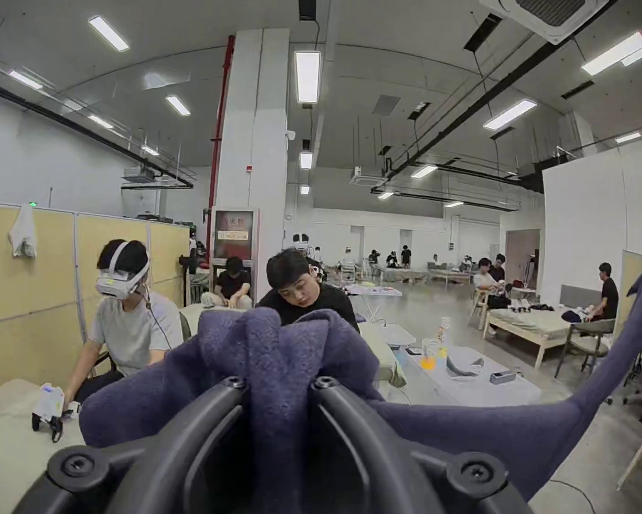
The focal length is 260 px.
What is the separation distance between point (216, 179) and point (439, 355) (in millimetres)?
3872

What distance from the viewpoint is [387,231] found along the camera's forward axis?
9430 mm

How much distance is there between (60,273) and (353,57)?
5.909m

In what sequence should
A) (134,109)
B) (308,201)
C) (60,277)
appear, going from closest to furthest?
(60,277) < (134,109) < (308,201)

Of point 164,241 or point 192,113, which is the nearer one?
point 164,241

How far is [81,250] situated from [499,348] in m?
4.793

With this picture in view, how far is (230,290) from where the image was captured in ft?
10.587

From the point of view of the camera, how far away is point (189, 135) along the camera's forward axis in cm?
758.7

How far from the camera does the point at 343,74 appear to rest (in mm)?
5035

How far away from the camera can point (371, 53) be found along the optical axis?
4.245 m

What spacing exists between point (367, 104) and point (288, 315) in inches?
277.29

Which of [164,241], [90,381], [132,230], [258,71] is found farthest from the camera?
[258,71]

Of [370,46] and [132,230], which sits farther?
[370,46]

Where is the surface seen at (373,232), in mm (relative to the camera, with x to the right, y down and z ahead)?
(1922, -872, 9363)

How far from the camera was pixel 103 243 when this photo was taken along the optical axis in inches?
63.16

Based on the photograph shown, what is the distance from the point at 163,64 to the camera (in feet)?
13.127

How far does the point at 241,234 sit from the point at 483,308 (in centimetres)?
406.0

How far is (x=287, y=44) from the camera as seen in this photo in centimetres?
370.0

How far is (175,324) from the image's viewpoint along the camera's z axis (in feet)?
3.343

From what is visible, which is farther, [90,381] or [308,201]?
[308,201]

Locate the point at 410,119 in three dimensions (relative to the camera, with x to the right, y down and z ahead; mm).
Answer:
(2877, -4127, 7068)

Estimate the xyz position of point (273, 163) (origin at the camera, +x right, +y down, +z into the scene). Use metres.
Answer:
(-0.703, -1.439, 3.802)

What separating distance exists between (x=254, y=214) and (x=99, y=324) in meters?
2.822
